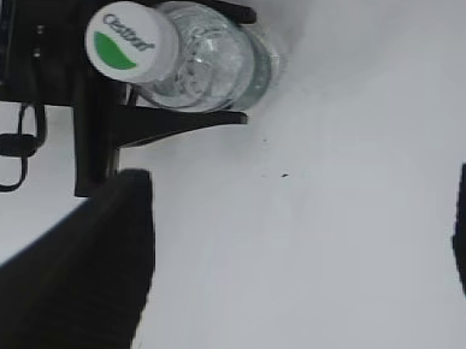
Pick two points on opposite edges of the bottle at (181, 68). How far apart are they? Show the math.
Physical span ≈ 6.1 cm
Endpoints: (181, 3), (181, 111)
Apparent span = 111 − 3 = 108 px
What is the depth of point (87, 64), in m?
0.332
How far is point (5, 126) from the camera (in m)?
0.438
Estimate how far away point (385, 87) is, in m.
0.393
